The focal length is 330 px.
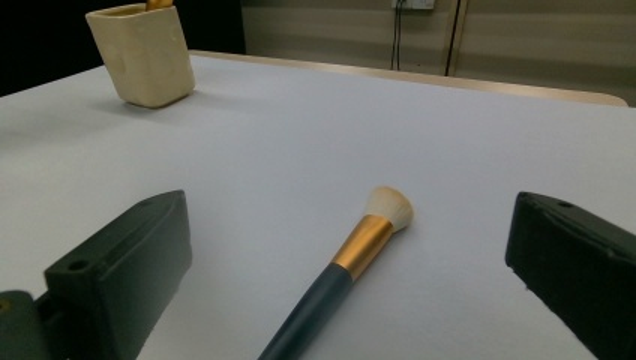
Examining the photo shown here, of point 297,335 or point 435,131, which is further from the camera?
point 435,131

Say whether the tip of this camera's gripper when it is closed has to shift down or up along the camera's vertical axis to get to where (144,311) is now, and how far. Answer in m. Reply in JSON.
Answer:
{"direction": "down", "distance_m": 0.021}

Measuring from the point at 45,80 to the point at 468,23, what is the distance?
4.746ft

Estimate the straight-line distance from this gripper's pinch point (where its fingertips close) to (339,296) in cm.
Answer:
8.0

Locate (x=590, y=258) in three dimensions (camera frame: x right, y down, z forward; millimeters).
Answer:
(56, 16, 66)

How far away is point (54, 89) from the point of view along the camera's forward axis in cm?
50.1

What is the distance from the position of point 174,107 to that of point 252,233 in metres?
0.267

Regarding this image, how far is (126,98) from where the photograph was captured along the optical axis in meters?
0.414

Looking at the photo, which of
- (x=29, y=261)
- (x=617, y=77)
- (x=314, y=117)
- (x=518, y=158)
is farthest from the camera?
(x=617, y=77)

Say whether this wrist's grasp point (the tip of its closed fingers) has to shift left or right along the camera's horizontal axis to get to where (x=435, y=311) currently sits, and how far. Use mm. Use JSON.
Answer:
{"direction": "right", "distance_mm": 53}

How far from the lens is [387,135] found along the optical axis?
0.324 meters

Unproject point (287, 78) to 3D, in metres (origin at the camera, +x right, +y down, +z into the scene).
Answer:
(-0.044, -0.148, 0.477)

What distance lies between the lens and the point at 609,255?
62 millimetres

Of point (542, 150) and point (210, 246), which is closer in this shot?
point (210, 246)

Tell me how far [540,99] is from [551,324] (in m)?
0.304

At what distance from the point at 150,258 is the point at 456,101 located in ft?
1.262

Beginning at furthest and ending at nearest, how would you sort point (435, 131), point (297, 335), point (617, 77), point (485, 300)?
point (617, 77) > point (435, 131) > point (485, 300) > point (297, 335)

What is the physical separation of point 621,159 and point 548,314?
191mm

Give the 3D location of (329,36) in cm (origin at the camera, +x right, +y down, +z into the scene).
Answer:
(5.7, -68.4, 155.7)

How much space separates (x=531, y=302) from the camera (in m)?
0.171

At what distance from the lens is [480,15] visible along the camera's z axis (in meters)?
1.290

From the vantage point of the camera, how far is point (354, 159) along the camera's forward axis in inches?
11.51

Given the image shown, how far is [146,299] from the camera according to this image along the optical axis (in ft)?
0.228

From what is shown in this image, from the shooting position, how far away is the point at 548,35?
48.55 inches

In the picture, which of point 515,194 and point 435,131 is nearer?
point 515,194

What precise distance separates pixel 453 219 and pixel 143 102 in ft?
1.244

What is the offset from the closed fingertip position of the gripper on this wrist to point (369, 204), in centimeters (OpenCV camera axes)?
(2.6, 1.0, 10.8)
